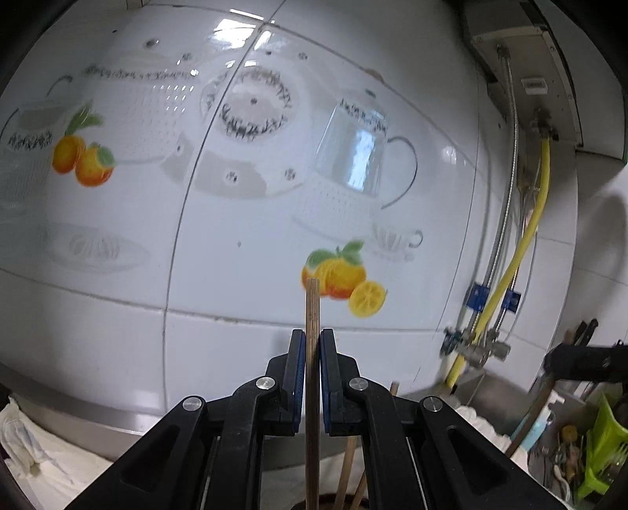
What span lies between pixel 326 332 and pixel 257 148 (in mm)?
130

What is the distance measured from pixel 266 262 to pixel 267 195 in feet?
0.160

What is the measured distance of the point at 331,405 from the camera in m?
0.073

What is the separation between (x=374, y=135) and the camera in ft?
0.621

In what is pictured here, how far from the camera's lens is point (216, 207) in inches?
5.89

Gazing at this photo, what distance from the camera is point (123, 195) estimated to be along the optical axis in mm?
116

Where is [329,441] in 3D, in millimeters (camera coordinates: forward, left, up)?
(228, -17, -193)

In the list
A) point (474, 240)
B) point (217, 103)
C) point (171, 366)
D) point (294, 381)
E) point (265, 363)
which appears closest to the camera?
point (294, 381)

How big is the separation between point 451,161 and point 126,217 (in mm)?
337

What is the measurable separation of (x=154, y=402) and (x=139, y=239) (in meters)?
0.141

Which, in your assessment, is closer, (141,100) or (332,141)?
(141,100)

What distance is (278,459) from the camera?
0.647ft

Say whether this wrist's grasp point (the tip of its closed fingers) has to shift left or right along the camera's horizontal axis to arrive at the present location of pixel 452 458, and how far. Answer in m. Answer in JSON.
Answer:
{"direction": "right", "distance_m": 0.036}

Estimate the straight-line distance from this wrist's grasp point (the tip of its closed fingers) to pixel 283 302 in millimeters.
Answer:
65

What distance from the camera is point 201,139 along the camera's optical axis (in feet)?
0.431

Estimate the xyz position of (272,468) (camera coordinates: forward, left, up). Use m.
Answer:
(0.198, 0.046, -0.215)

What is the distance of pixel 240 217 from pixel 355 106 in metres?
0.138

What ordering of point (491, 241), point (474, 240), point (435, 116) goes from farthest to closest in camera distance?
point (491, 241)
point (474, 240)
point (435, 116)

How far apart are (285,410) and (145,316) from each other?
0.435 ft

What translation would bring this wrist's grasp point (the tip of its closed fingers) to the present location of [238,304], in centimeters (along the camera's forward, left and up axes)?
(4.3, 5.6, 1.1)

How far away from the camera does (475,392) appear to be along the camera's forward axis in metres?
0.452

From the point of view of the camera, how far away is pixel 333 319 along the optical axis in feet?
0.711

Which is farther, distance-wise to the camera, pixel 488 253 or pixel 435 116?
pixel 488 253

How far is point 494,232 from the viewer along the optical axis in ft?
1.116

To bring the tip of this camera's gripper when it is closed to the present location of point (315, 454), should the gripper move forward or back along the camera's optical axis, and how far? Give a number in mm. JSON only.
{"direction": "back", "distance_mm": 37}

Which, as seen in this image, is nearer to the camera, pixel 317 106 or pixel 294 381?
pixel 294 381

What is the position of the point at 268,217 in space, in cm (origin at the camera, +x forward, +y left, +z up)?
(16.8, 3.3, 3.9)
